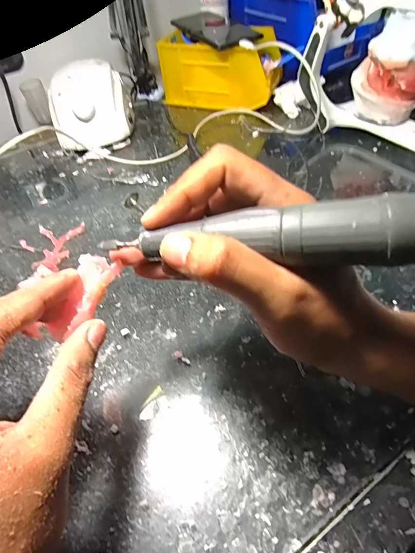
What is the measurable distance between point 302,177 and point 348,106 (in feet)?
0.472

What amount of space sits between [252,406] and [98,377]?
11.5cm

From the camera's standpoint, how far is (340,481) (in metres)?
0.210

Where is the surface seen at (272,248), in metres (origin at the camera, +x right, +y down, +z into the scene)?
(0.027, -0.012, 0.147)

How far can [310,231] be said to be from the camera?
14.0 cm

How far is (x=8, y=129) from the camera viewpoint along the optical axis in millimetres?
526

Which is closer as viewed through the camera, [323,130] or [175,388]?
[175,388]

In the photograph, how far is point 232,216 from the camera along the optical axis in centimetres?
16.0

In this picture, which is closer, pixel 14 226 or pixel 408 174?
pixel 14 226

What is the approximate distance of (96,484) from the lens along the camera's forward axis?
215 millimetres

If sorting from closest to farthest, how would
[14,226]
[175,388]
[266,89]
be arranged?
[175,388], [14,226], [266,89]

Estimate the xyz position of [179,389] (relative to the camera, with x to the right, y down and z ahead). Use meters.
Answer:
(-0.020, 0.082, 0.254)

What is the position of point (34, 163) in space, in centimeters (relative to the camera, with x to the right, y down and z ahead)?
(-23.4, -15.3, 47.4)

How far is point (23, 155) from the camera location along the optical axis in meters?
0.495

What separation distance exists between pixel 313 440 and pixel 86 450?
0.147m

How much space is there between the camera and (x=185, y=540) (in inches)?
7.67

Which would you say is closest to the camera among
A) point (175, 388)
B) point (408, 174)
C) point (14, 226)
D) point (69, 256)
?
point (175, 388)

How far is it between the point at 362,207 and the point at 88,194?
1.182 ft

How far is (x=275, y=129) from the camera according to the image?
493mm

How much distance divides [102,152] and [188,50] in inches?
7.63

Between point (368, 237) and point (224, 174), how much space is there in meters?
0.069

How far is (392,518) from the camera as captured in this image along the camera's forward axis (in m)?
0.197

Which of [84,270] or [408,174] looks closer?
[84,270]
